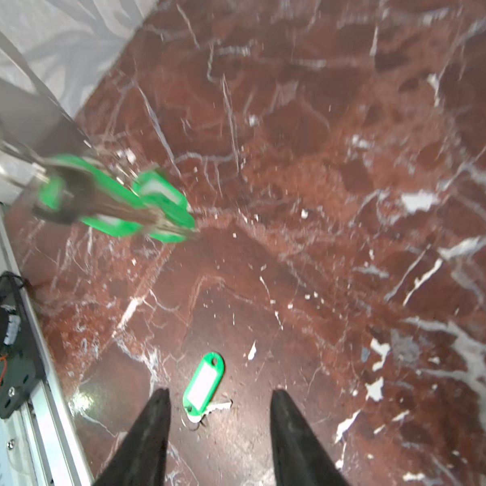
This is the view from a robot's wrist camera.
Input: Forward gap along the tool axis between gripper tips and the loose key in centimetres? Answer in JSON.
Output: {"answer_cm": 8.9}
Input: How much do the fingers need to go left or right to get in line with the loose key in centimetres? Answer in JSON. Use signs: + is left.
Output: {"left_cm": 0.8}
